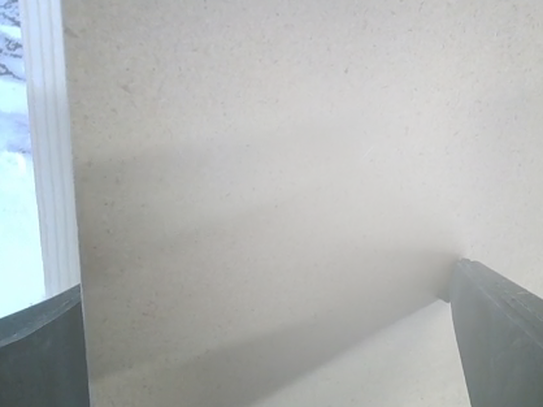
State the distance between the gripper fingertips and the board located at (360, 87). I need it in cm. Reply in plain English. Around 6.1 cm to the board located at (360, 87).
